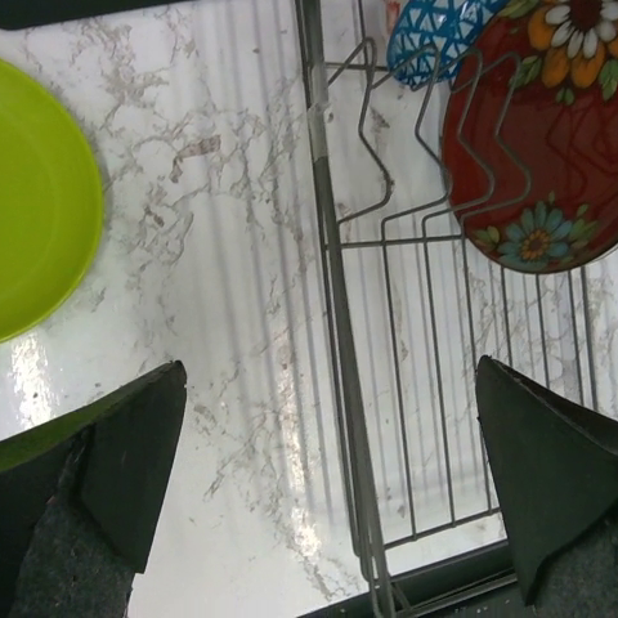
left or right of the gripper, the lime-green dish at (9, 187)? left
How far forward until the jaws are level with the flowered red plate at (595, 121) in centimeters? 15.0 centimeters
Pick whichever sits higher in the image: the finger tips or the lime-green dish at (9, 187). the lime-green dish at (9, 187)
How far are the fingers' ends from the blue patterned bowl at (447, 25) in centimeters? 23.8 centimeters
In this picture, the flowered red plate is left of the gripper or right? right
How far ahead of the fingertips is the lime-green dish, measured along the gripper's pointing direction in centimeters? 13.3 centimeters
